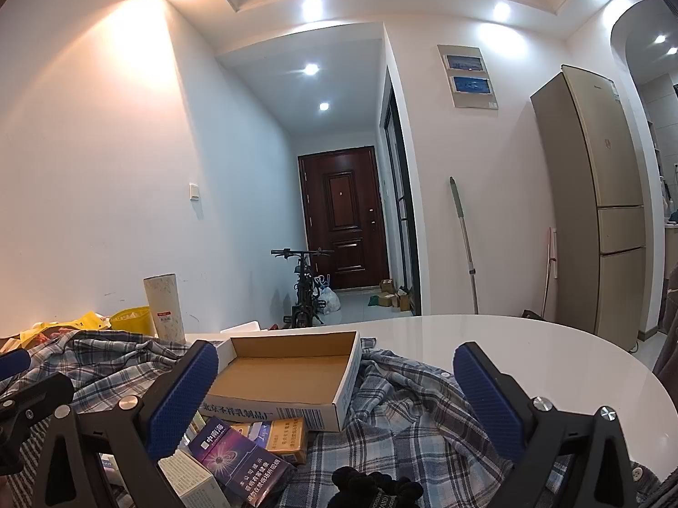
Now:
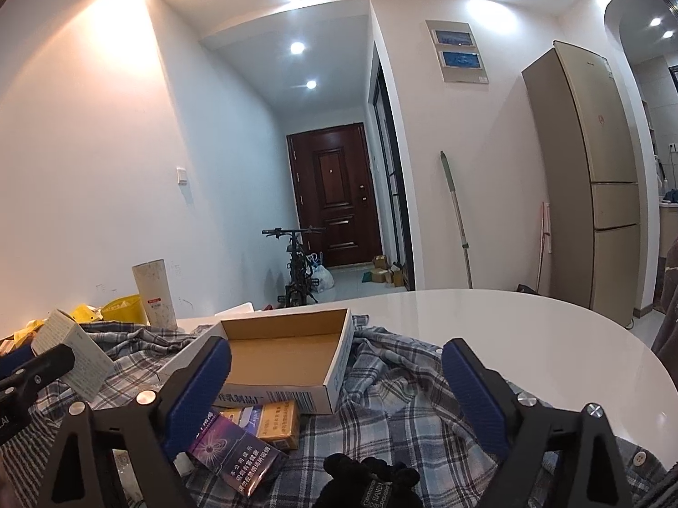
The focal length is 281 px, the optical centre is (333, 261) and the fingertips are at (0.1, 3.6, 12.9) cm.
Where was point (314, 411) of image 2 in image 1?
[322, 428]
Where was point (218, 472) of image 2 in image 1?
[227, 482]
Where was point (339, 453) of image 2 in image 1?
[347, 466]
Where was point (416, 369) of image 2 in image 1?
[422, 390]
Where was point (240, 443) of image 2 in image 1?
[250, 455]
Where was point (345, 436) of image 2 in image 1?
[351, 452]
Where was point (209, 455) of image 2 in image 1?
[218, 466]
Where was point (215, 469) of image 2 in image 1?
[223, 479]
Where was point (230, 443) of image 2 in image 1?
[240, 455]
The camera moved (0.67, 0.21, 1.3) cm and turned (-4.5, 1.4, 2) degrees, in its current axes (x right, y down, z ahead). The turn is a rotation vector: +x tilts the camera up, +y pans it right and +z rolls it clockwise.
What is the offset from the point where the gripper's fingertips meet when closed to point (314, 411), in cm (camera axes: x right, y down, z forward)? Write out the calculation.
Same point in image 1: (322, 428)
Lens distortion: too large to triangulate
Estimated depth ≈ 25.2 cm
Right of the camera ≈ -2.0 cm
Down from the camera ≈ 15.0 cm
Offset = (right, down, depth) − fingertips = (-2.0, 15.0, 25.2) − (0.1, 3.6, 12.9) = (-2.1, 11.4, 12.3) cm
Between the fingers? no
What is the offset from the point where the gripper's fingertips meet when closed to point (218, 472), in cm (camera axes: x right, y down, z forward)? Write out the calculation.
Same point in image 1: (227, 482)
Lens distortion: too large to triangulate
Estimated depth ≈ 16.0 cm
Right of the camera ≈ -9.1 cm
Down from the camera ≈ 16.6 cm
Offset = (right, down, depth) − fingertips = (-9.1, 16.6, 16.0) − (0.1, 3.6, 12.9) = (-9.2, 13.0, 3.1) cm
Between the fingers? no
